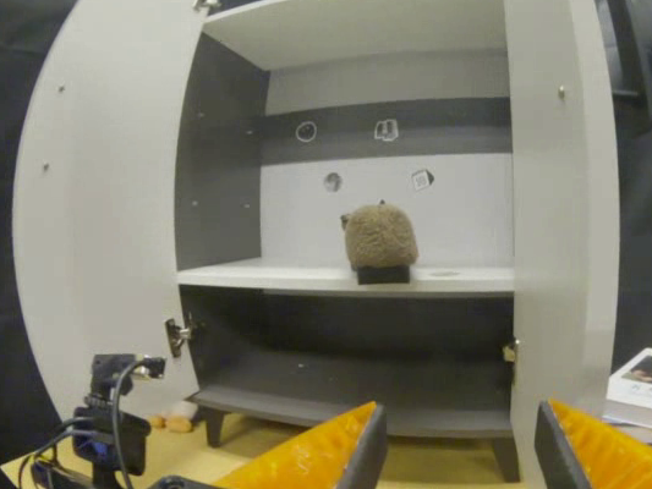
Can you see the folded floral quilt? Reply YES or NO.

NO

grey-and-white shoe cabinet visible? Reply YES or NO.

YES

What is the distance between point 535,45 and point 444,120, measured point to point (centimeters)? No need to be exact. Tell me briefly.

Around 45 cm, point to point.

